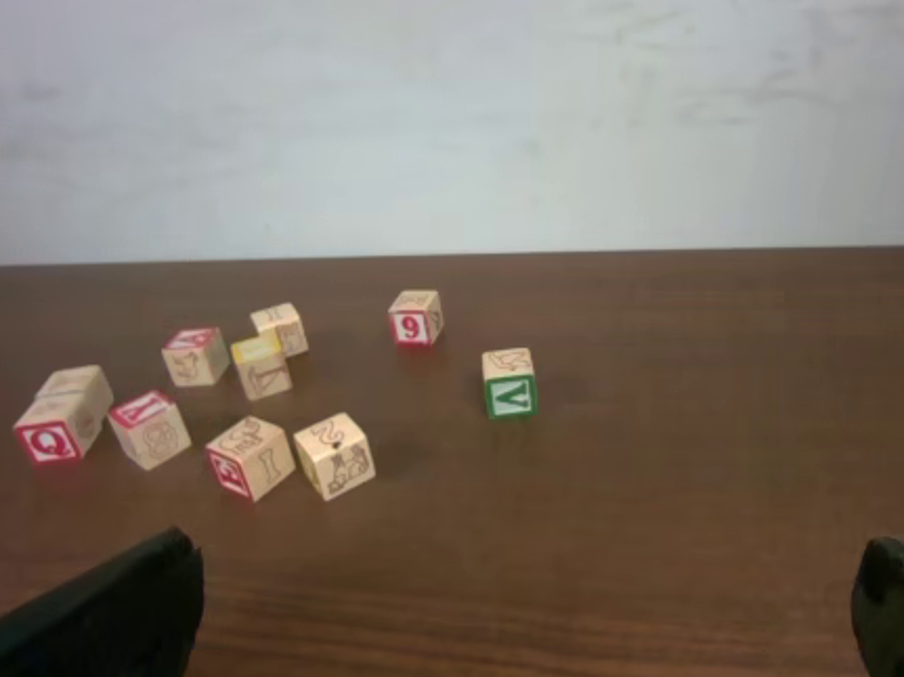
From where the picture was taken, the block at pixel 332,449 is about 35.4 centimeters away.
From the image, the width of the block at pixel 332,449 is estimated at 3.6 centimeters.
